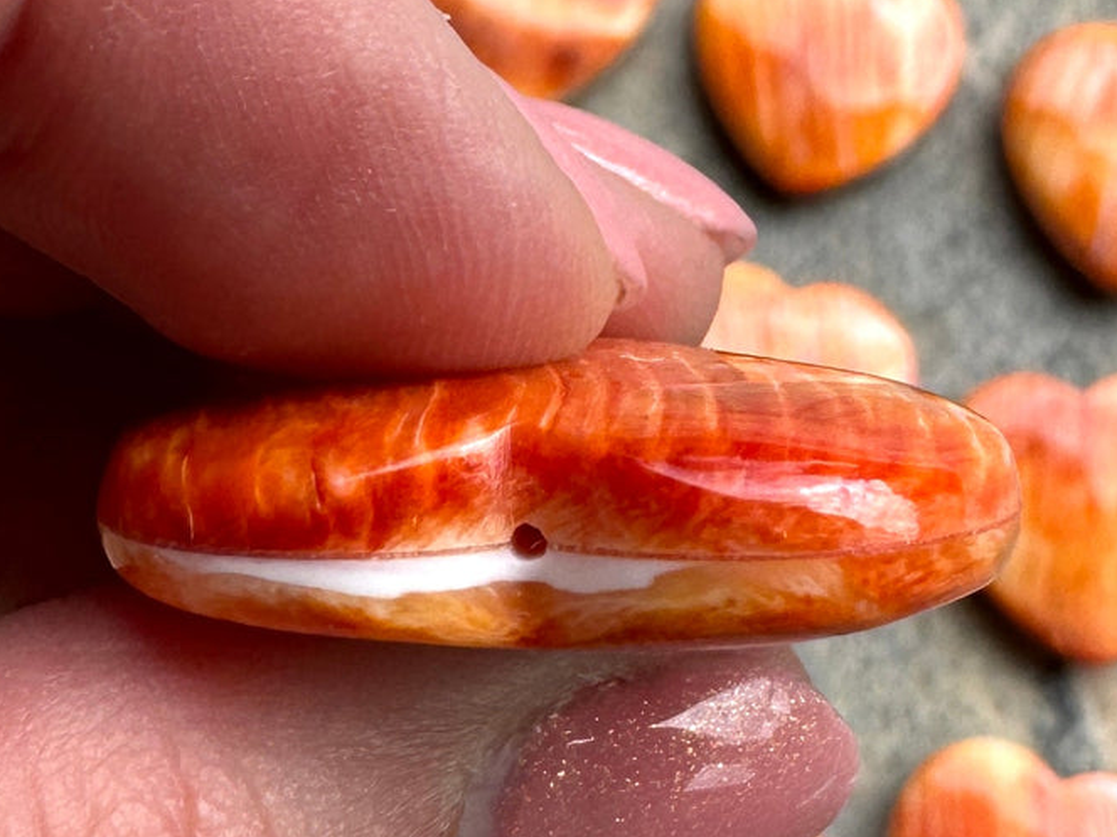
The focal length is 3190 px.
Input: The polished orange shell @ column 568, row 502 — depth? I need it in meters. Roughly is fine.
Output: Its depth is about 0.10 m.
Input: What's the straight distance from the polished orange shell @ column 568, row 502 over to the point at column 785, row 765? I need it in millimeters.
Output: They're about 19 mm apart.
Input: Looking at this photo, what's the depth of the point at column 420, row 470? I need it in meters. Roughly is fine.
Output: Estimated at 0.10 m.
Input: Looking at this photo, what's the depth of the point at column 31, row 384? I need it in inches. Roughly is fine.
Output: Somewhere near 5 in.
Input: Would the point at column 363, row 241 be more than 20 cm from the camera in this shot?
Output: no
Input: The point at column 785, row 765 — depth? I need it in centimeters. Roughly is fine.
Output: Approximately 11 cm.
